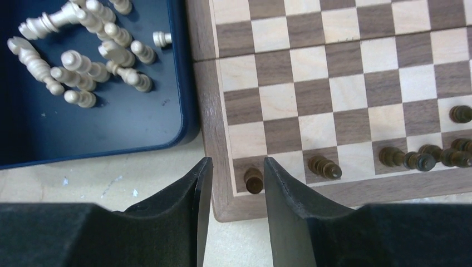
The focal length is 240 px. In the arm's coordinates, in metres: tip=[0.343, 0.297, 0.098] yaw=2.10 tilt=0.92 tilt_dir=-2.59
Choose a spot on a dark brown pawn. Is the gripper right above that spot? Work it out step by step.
Dark brown pawn: at (252, 175)
Spot straight below the gripper: (241, 156)
Error right in the picture ≈ 0.009 m
Error up in the picture ≈ -0.016 m
Picture right, in the arm's axes = (cos(yaw), sin(yaw)) = (cos(2.10), sin(2.10)) = (-0.505, 0.863)
Picture up, in the arm's axes = (-sin(yaw), cos(yaw)) = (-0.863, -0.505)
Move = error right × picture right + error up × picture up = 0.009 × (-0.505, 0.863) + (-0.016) × (-0.863, -0.505) = (0.009, 0.016) m
Goal = tip + move = (0.343, 0.297) + (0.009, 0.016) = (0.352, 0.313) m
Length of the move = √(0.009² + 0.016²) = 0.018 m
Lined up (within 0.02 m)? 0.018 < 0.02, so yes
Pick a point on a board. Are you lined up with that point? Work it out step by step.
Board: at (333, 78)
Spot straight below the gripper: (241, 156)
Error right in the picture ≈ 0.080 m
Error up in the picture ≈ 0.067 m
Picture right, in the arm's axes = (cos(yaw), sin(yaw)) = (cos(2.10), sin(2.10)) = (-0.505, 0.863)
Picture up, in the arm's axes = (-sin(yaw), cos(yaw)) = (-0.863, -0.505)
Move = error right × picture right + error up × picture up = 0.080 × (-0.505, 0.863) + 0.067 × (-0.863, -0.505) = (-0.098, 0.035) m
Goal = tip + move = (0.343, 0.297) + (-0.098, 0.035) = (0.245, 0.332) m
Length of the move = √((-0.098)² + 0.035²) = 0.104 m
Lined up (within 0.02 m)? 0.104 ≥ 0.02, so no
